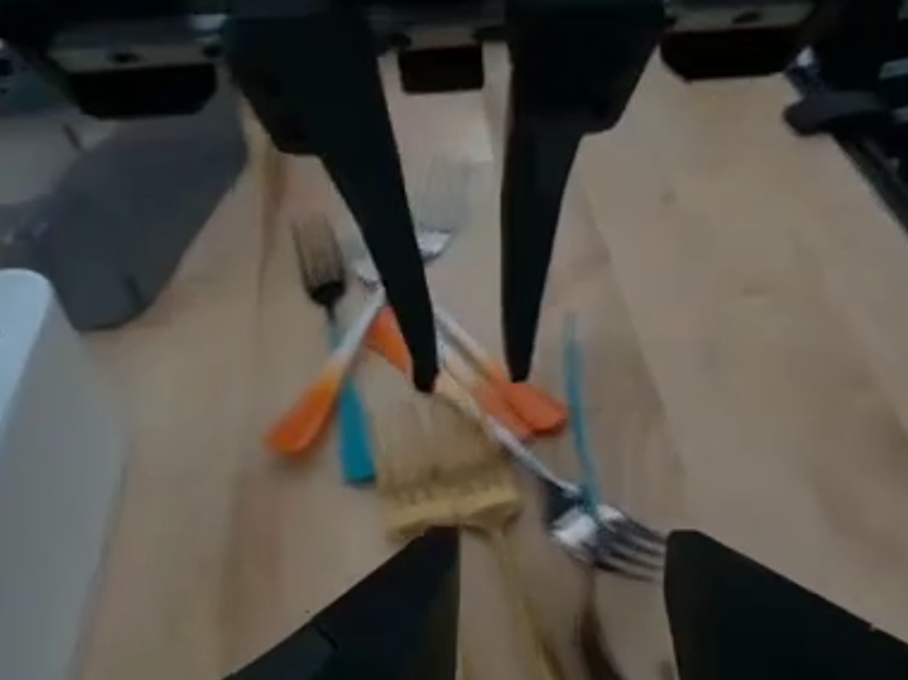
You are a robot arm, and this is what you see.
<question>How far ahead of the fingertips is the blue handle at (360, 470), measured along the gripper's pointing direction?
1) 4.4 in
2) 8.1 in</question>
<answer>2</answer>
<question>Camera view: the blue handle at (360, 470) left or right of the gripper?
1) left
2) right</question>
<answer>1</answer>
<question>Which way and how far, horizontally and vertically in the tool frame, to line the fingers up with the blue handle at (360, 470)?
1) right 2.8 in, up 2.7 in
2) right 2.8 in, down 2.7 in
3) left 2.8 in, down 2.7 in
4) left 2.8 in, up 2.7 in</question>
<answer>3</answer>
